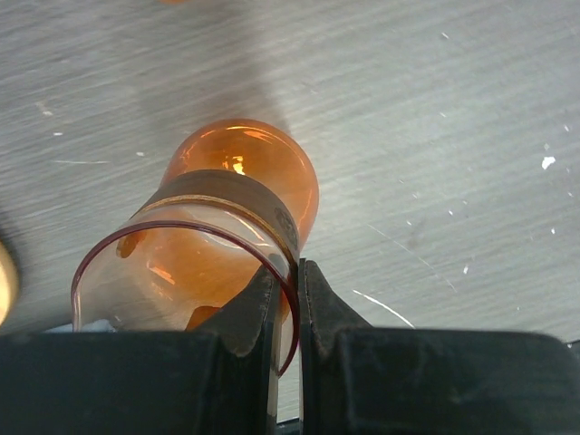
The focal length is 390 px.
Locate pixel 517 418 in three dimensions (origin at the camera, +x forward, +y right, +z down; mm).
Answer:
(29, 17, 15)

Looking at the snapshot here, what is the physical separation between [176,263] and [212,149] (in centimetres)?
9.1

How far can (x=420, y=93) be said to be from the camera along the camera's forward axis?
275 mm

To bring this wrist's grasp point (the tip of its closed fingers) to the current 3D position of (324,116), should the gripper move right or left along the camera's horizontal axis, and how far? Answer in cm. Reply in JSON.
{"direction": "right", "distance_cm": 2.6}

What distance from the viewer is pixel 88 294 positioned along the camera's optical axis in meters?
0.13

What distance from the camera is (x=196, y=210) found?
0.12m

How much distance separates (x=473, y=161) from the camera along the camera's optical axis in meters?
0.30

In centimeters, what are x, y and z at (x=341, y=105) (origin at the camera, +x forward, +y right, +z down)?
(27.5, 3.6, -7.8)

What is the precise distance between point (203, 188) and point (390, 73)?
0.19 meters

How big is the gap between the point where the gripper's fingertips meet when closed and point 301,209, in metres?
0.09

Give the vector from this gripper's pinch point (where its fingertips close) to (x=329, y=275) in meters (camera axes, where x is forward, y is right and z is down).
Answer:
(0.176, 0.034, 0.029)

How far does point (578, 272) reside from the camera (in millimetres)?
344

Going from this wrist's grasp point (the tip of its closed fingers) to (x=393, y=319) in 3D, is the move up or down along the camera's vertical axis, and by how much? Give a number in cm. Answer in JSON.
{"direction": "down", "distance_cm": 7.2}

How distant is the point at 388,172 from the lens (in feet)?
0.97

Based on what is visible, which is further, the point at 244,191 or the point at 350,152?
the point at 350,152

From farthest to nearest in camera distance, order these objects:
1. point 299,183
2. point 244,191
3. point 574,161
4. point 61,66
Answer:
point 574,161 → point 61,66 → point 299,183 → point 244,191

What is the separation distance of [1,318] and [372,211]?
0.29 metres

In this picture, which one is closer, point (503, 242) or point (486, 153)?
point (486, 153)

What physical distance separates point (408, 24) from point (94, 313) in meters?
0.25

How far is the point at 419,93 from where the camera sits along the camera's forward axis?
10.84 inches

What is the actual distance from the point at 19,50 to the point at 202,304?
8.60 inches

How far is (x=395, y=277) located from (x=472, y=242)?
70mm

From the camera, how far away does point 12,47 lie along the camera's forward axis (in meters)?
0.25

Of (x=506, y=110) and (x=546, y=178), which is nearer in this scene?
(x=506, y=110)

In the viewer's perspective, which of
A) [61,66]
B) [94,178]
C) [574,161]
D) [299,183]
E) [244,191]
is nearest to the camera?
[244,191]

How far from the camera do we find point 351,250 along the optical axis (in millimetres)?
318

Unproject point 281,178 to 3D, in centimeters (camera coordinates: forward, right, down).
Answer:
(22.0, -0.5, -2.2)
